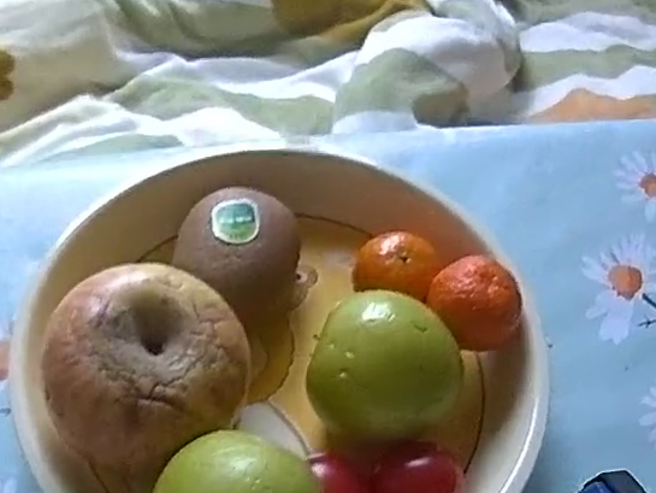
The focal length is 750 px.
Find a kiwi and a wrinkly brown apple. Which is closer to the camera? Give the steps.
Kiwi: pixel (238, 242), depth ≈ 28.4 cm
Wrinkly brown apple: pixel (145, 356), depth ≈ 22.9 cm
Compare the depths: 22.9 < 28.4
Closer: wrinkly brown apple
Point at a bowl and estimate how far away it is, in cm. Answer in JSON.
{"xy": [344, 198], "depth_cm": 32.9}
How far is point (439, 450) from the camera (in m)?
0.245
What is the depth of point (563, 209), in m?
0.357
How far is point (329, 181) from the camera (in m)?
0.328
